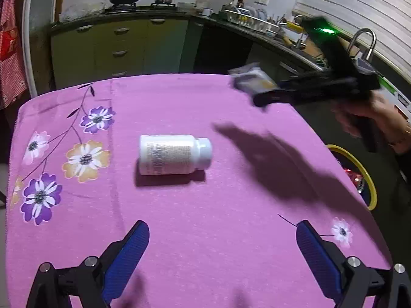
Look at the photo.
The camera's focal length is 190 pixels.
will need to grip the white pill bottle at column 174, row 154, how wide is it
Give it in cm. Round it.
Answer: Around 5 centimetres across.
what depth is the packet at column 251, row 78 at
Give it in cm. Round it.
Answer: I'd estimate 24 centimetres.
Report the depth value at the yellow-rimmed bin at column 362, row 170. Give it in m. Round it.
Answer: Roughly 0.49 metres from the viewpoint.
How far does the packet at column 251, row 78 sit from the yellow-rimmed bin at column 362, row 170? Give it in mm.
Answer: I'd say 501 millimetres.
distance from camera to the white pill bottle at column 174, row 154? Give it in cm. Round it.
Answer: Around 20 centimetres.
